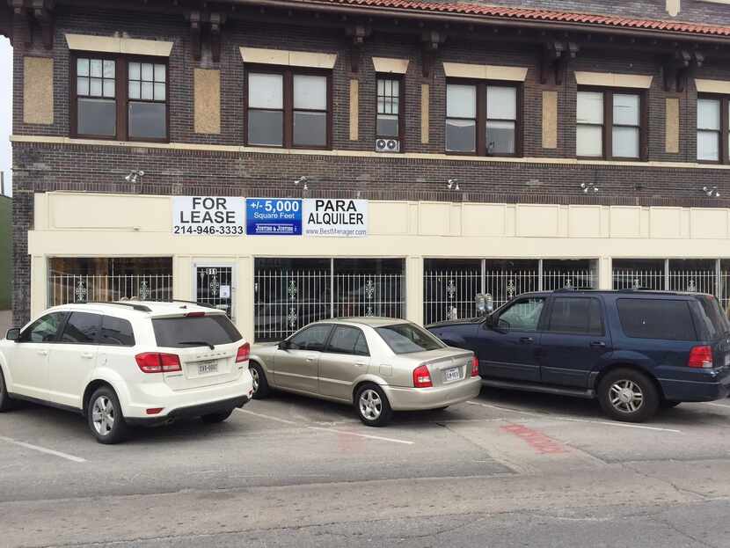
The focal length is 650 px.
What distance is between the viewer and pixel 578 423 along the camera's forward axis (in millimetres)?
8820

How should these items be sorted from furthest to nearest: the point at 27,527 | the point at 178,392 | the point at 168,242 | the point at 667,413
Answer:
1. the point at 168,242
2. the point at 667,413
3. the point at 178,392
4. the point at 27,527

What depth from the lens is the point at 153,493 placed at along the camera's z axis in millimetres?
5805

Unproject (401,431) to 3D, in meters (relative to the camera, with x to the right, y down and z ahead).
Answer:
(0.47, 2.02, 8.29)

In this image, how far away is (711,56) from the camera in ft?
50.7

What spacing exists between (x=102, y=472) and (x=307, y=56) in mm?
10064

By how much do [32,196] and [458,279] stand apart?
9.02 metres

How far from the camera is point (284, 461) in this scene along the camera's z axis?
6.86 m

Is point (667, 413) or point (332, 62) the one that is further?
point (332, 62)

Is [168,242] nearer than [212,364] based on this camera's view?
No

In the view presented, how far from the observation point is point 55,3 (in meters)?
12.6

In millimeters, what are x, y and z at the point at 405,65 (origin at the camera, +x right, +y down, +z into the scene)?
(905, -4615, 14297)

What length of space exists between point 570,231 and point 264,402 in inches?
340

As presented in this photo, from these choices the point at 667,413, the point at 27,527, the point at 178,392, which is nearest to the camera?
the point at 27,527

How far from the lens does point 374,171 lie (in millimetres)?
14219

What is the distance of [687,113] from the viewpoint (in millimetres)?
15625

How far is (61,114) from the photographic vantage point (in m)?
12.9

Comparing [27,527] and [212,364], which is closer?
[27,527]

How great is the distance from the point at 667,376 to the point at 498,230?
6588 mm

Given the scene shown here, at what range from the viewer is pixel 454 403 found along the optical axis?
8570 mm

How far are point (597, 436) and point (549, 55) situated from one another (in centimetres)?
967

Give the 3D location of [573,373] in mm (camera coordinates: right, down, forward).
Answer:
(3010, 1438, 9344)

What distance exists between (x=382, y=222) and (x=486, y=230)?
2.43m
